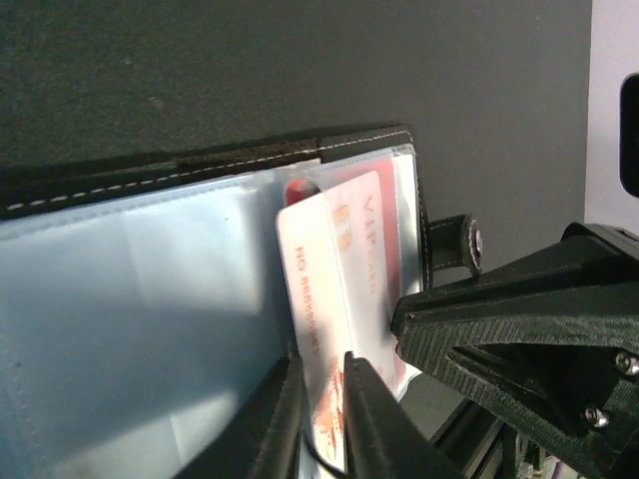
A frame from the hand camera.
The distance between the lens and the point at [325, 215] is 10 cm.
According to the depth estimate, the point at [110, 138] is 7 cm from the camera.
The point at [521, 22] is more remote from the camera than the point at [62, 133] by 19 cm.
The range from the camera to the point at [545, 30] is 31 cm.
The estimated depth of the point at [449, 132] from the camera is 18 cm.
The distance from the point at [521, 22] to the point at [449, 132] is 14 cm.
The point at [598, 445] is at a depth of 12 cm.
